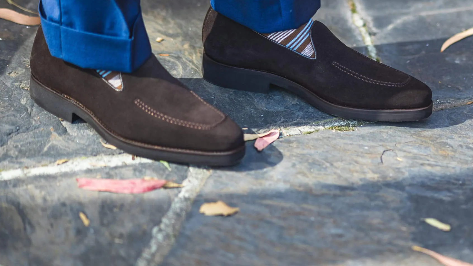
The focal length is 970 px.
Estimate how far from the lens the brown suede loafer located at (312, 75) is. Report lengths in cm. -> approximately 115.6 cm
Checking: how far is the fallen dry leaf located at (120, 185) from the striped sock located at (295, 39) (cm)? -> approximately 28.4 cm
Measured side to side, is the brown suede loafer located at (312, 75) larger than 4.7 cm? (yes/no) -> yes
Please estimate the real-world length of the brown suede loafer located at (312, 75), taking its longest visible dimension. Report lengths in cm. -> approximately 28.5 cm
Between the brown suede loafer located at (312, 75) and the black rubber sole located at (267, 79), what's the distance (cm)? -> approximately 5.8 cm
